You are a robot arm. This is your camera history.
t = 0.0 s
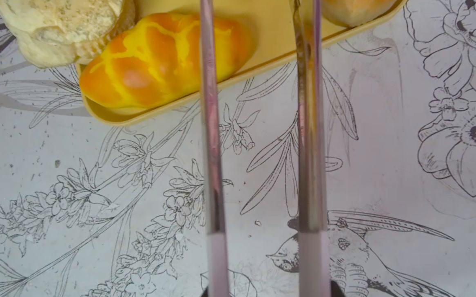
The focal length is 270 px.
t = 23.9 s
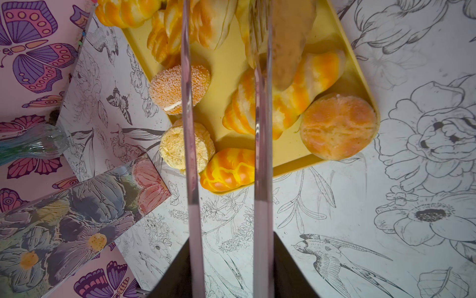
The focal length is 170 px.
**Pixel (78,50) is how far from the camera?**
43.4 cm

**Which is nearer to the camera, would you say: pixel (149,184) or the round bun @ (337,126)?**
The round bun @ (337,126)

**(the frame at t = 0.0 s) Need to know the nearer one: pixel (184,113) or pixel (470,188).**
Pixel (470,188)

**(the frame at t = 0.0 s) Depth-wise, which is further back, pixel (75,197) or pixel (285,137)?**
Pixel (75,197)

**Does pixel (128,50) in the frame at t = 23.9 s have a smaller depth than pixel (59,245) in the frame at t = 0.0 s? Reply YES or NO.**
NO

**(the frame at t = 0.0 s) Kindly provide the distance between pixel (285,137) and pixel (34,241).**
21.5 cm

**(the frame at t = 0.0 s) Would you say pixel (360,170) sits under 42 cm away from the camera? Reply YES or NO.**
YES

